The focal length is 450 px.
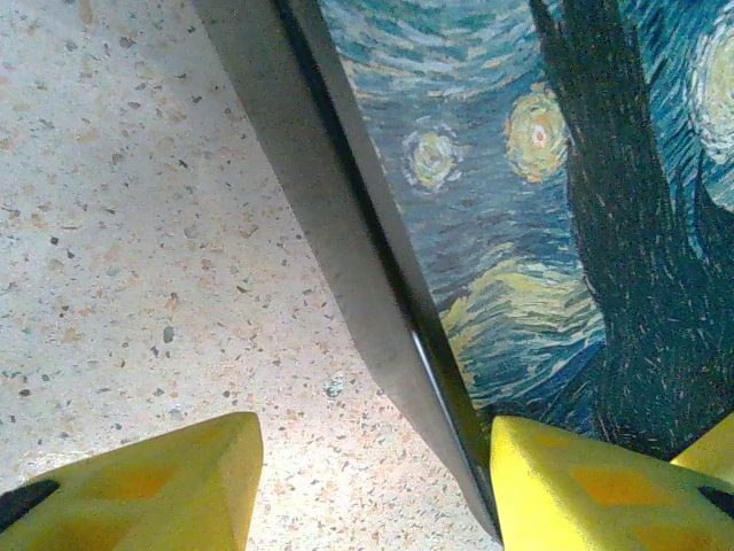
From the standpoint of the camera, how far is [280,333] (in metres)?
0.158

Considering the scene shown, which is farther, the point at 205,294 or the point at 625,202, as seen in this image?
the point at 205,294

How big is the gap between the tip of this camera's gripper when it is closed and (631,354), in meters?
0.062

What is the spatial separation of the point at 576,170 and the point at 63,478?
99 mm

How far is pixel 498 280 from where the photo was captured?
0.268 feet

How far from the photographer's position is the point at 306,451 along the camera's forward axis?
17.3 cm

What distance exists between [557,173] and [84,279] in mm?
128

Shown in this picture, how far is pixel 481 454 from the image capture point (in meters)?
0.089

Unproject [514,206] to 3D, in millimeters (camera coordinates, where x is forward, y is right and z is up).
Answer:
(79, 26, 12)

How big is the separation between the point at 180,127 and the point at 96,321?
2.48 inches

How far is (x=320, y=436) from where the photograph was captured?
175 mm

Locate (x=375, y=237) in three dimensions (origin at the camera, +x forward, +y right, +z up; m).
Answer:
(0.076, 0.001, 0.006)

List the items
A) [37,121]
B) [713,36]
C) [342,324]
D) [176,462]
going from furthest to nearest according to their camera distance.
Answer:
1. [342,324]
2. [37,121]
3. [713,36]
4. [176,462]

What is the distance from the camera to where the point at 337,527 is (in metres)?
0.188

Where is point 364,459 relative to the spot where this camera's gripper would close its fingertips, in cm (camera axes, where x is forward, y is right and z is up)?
(9.3, -0.2, -4.3)

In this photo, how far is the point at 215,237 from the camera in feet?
0.465

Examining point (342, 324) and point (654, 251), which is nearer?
point (654, 251)

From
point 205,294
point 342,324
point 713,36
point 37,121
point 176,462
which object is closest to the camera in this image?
point 176,462

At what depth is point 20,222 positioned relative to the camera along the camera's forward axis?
119mm

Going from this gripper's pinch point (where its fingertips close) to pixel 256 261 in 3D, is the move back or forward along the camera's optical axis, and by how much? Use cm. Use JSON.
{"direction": "forward", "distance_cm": 5.6}

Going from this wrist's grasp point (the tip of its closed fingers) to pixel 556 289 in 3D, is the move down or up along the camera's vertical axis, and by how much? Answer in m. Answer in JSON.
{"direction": "up", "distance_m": 0.031}

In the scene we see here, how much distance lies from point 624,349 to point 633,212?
0.101 feet

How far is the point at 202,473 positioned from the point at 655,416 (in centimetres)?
10.5

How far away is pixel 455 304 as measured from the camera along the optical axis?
7.9cm

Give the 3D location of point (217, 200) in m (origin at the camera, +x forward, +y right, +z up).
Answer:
(0.139, -0.047, 0.023)

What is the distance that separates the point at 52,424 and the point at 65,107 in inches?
3.63

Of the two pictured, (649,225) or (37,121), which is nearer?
(649,225)
